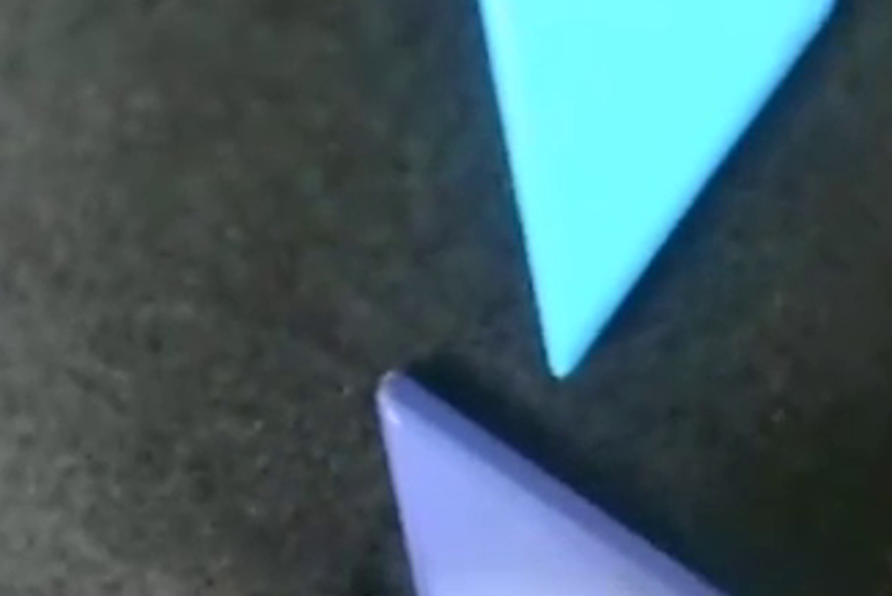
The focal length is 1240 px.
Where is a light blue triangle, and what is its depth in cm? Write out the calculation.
Location: (643, 17)
Edge pixels: (498, 91), (814, 31)
Size in the image = sqrt((814 - 498)**2 + (91 - 31)**2) = 322 px
Real size ~ 2.5 cm
Distance = focal length * real size / size in the image = 1240 * 2.5 / 322 = 9.6 cm
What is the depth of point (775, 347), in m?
0.109
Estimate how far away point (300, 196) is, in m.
0.105
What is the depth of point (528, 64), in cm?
9.7
